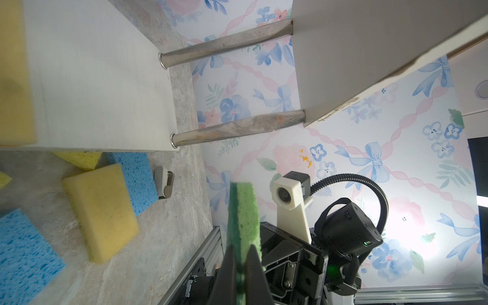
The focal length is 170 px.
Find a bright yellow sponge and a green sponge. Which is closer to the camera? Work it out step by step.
Bright yellow sponge: pixel (97, 192), depth ≈ 23.2 cm
Green sponge: pixel (243, 225), depth ≈ 9.4 cm
Depths: 9.4 < 23.2
Closer to the camera: green sponge
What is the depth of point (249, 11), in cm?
60.9
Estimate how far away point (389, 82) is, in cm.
11.1
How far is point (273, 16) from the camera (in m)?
0.65
